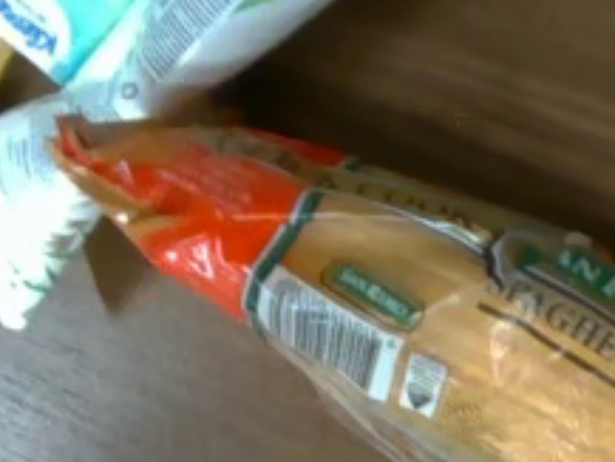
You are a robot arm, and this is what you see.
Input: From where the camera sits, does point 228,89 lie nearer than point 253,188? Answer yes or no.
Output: no
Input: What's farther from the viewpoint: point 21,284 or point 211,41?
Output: point 21,284
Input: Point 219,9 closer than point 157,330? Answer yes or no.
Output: yes
